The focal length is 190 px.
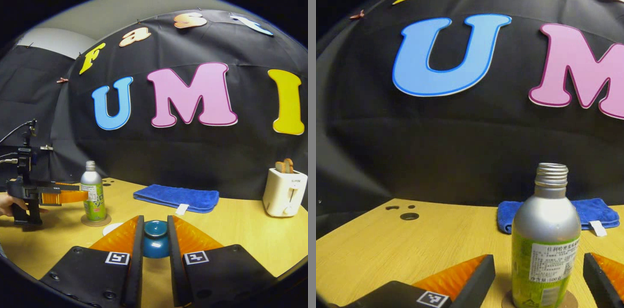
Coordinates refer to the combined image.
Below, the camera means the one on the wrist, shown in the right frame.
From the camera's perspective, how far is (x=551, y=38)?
431 mm

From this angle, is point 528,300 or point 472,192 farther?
point 472,192

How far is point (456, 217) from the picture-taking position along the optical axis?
18.31 inches

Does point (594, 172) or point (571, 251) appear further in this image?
point (594, 172)

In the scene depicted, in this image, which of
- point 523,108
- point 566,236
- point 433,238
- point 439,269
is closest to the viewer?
point 566,236

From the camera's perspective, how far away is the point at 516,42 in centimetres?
45.8

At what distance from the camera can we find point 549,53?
1.448 feet

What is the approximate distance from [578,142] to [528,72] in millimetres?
281

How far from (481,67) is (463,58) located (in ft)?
0.226

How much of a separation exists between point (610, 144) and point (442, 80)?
22.06 inches

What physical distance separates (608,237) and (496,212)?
0.305m

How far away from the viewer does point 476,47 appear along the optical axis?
473mm

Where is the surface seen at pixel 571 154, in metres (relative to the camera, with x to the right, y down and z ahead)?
(0.292, -0.004, 0.474)

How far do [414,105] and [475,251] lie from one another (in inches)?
18.99

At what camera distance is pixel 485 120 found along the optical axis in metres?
0.509

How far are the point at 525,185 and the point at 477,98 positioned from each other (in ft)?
1.032

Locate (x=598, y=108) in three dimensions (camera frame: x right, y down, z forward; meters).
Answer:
(0.364, -0.168, 0.433)

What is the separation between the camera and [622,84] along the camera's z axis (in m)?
0.397

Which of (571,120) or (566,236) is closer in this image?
(566,236)

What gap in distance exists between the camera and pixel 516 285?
145mm

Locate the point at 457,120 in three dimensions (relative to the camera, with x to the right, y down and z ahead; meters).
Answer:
(-0.039, -0.109, 0.525)

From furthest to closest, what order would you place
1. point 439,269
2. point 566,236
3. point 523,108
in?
point 523,108 → point 439,269 → point 566,236

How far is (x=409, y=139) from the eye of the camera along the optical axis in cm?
56.9
